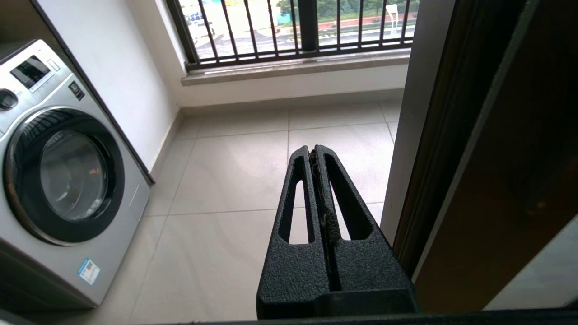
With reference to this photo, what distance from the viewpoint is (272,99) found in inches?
73.63

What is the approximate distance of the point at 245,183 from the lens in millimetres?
1512

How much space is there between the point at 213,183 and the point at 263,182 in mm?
268

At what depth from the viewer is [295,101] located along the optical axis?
1878 millimetres

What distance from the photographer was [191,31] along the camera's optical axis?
172.0cm

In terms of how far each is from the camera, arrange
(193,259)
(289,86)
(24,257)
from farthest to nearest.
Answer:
(289,86) > (193,259) > (24,257)

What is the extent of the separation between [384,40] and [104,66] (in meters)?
1.484

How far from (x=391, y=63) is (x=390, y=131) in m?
0.397

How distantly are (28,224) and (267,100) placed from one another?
133.9 centimetres

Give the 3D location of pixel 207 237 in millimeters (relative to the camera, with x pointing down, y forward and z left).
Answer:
(336, 1325, 369)

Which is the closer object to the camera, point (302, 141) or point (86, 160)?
point (86, 160)

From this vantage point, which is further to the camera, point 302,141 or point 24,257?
point 302,141

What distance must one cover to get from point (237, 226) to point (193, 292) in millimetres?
325

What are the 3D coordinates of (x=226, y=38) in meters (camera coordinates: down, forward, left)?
(-0.745, 1.738, 0.366)

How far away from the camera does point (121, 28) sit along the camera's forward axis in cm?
141.6

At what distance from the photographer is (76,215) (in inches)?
40.16

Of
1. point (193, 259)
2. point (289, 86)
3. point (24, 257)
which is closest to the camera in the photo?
point (24, 257)

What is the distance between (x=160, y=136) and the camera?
1702 mm

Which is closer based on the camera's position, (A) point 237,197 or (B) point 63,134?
(B) point 63,134

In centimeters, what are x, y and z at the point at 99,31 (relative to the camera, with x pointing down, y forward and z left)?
(-57.5, 126.7, 82.5)

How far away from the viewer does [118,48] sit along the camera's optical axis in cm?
138.0

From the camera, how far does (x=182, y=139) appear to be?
1806mm

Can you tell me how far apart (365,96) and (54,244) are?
1685 mm
